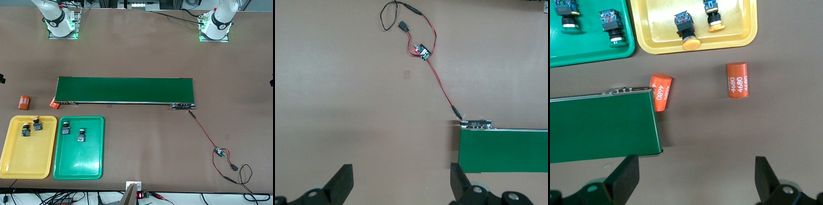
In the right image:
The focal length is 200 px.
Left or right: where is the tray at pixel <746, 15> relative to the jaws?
Right.
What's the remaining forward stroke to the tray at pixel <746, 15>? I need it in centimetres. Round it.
~30 centimetres.
